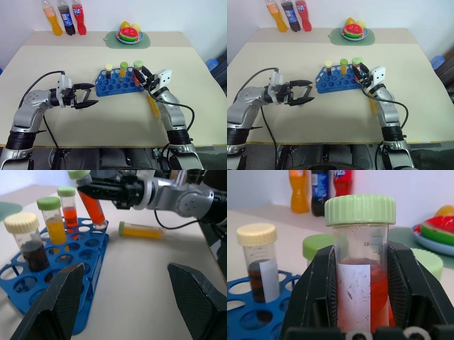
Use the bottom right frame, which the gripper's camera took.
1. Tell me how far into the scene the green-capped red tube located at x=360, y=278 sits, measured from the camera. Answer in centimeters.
9
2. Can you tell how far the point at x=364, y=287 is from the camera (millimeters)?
88
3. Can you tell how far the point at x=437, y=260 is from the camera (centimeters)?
11
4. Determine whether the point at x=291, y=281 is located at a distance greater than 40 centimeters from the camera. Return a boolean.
False
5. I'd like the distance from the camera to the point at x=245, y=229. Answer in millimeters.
184
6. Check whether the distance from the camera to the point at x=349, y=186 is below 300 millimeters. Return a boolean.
False
